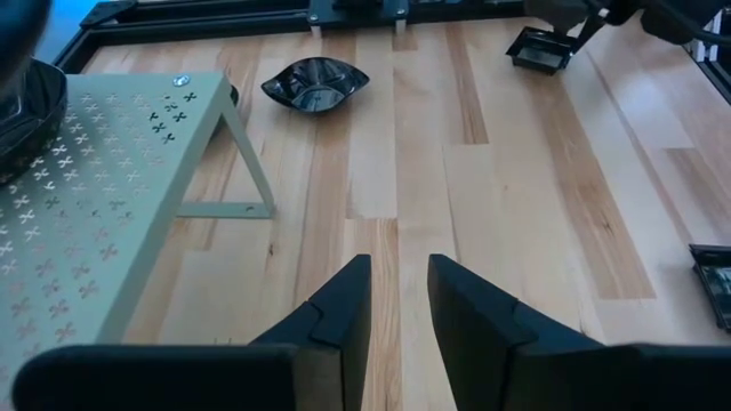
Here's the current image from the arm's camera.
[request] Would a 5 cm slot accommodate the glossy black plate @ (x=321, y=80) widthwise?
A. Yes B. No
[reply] B
